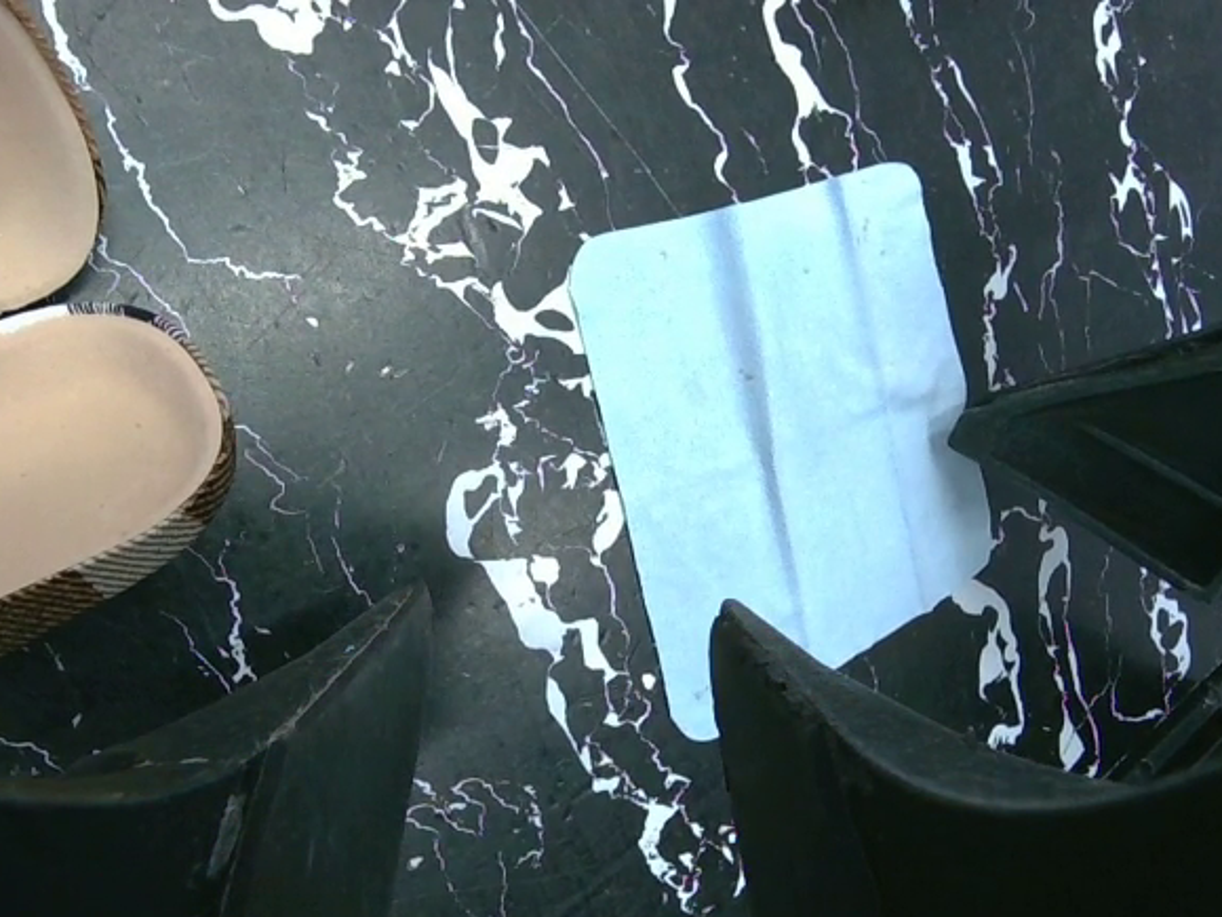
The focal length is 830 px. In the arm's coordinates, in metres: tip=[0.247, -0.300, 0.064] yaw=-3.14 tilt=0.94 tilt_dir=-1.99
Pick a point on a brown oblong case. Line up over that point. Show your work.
Brown oblong case: pixel (74, 422)
Where the gripper would land: (467, 586)
Gap right in the picture ≈ -0.077 m
Gap up in the picture ≈ 0.034 m
Picture right, in the arm's axes = (cos(yaw), sin(yaw)) = (cos(-3.14), sin(-3.14)) = (-1.000, -0.002)
Picture up, in the arm's axes = (-sin(yaw), cos(yaw)) = (0.002, -1.000)
Move = gap right · picture right + gap up · picture up = -0.077 · (-1.000, -0.002) + 0.034 · (0.002, -1.000) = (0.077, -0.034) m
New position = tip + move = (0.247, -0.300) + (0.077, -0.034) = (0.324, -0.334) m
Length of the move = √(0.077² + (-0.034)²) = 0.084 m
Already lined up (within 0.02 m)? 0.084 ≥ 0.02, so no
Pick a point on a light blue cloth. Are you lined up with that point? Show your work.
Light blue cloth: pixel (772, 353)
Where the gripper would land: (467, 586)
Gap right in the picture ≈ 0.088 m
Gap up in the picture ≈ 0.060 m
Picture right, in the arm's axes = (cos(yaw), sin(yaw)) = (cos(-3.14), sin(-3.14)) = (-1.000, -0.002)
Picture up, in the arm's axes = (-sin(yaw), cos(yaw)) = (0.002, -1.000)
Move = gap right · picture right + gap up · picture up = 0.088 · (-1.000, -0.002) + 0.060 · (0.002, -1.000) = (-0.088, -0.060) m
New position = tip + move = (0.247, -0.300) + (-0.088, -0.060) = (0.159, -0.360) m
Length of the move = √((-0.088)² + (-0.060)²) = 0.107 m
Lined up (within 0.02 m)? 0.107 ≥ 0.02, so no
